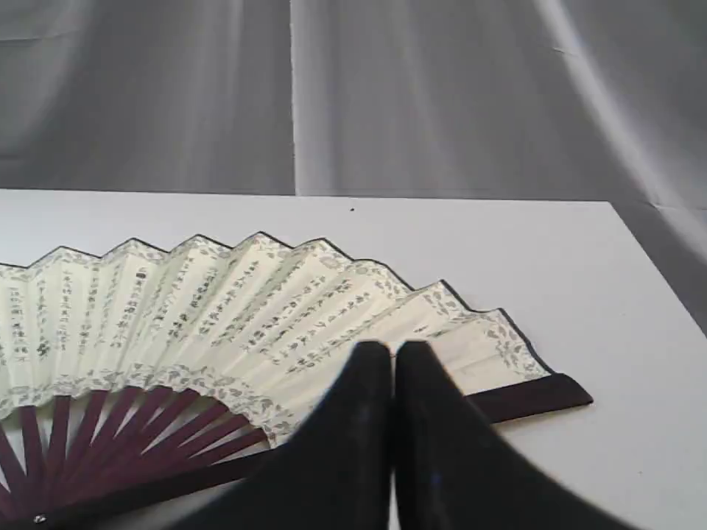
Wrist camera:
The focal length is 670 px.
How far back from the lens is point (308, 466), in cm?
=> 7.6
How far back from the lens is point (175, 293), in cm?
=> 51.8
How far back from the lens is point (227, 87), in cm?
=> 140.4
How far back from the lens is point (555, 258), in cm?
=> 57.5
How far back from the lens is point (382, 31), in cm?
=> 132.8
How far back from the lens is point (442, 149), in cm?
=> 142.4
